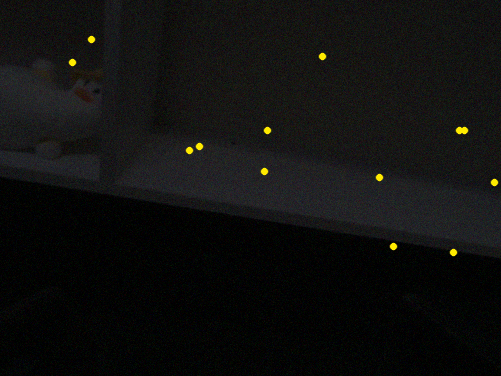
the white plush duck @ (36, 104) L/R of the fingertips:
left
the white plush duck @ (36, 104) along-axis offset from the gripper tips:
0.22 meters
